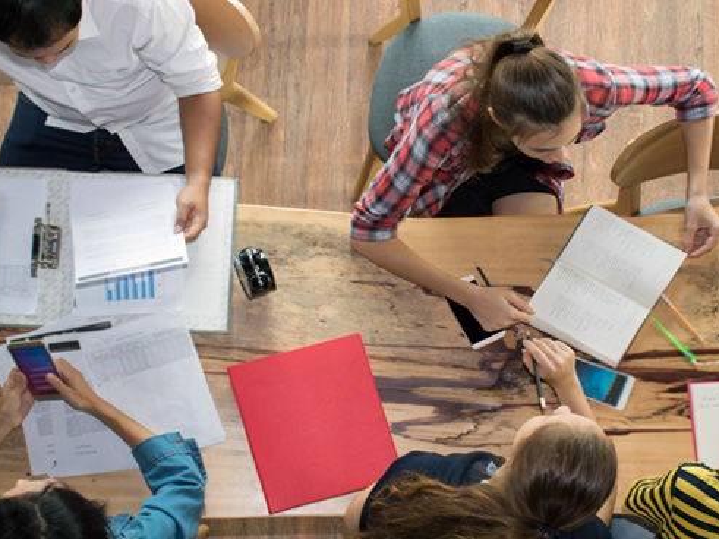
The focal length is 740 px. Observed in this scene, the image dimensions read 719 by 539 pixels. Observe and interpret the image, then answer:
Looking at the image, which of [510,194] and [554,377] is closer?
[554,377]

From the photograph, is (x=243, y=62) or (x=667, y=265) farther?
(x=243, y=62)

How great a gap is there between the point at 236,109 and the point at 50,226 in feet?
3.72

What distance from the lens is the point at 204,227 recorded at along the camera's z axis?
57.2 inches

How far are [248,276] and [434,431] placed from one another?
456 mm

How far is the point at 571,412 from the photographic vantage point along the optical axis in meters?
1.37

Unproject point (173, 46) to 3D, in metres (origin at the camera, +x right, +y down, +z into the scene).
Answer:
(-0.36, -0.43, 1.44)

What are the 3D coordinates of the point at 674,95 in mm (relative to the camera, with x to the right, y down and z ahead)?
(648, -357, 1508)

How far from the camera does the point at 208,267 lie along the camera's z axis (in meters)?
1.44

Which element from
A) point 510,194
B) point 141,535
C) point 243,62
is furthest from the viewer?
point 243,62

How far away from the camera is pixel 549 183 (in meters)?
1.75

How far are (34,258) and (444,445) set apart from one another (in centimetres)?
85

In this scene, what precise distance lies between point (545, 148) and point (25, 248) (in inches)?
39.6

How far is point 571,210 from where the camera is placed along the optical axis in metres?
1.82

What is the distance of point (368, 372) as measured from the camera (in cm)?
141

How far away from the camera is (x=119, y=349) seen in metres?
1.38

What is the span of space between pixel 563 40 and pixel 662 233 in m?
1.24

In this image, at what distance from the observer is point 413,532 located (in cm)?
112

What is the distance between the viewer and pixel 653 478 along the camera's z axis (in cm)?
138

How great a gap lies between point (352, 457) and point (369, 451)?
1.3 inches

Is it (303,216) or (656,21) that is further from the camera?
(656,21)

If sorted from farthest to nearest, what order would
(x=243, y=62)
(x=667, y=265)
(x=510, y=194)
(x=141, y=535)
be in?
(x=243, y=62) → (x=510, y=194) → (x=667, y=265) → (x=141, y=535)

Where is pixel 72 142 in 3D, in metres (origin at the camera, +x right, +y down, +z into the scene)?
(-0.66, -0.29, 1.71)
